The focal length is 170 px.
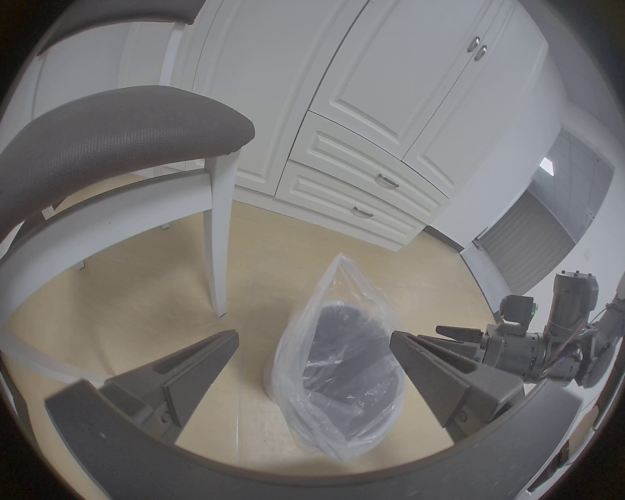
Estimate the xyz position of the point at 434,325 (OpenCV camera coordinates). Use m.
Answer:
(0.632, 0.386, 0.713)

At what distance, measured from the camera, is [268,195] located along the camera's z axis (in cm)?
69.7

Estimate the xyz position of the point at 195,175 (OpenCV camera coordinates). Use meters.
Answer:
(-0.103, -0.066, 0.123)

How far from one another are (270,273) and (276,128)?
491 mm

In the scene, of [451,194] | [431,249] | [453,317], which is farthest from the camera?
[431,249]

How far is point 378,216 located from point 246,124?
0.77 meters

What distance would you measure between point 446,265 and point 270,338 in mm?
1625

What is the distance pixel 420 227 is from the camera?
32.77 inches

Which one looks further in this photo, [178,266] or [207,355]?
[178,266]

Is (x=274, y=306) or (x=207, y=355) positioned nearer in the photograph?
(x=207, y=355)

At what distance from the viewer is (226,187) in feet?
0.50

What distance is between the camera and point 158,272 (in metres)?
0.37

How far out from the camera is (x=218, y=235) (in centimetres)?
19.5

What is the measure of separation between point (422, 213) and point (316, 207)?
0.54 meters

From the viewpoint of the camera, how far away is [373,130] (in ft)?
1.61

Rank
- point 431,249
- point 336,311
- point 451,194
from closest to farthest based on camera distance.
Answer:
1. point 336,311
2. point 451,194
3. point 431,249

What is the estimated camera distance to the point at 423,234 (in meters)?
1.53

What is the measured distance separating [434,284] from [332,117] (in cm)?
113.7

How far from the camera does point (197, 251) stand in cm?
47.7

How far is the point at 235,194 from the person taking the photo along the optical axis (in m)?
0.68

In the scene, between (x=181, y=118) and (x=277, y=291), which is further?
(x=277, y=291)

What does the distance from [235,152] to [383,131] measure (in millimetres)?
590

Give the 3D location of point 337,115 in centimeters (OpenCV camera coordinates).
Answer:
(8.2, -44.3, 45.6)
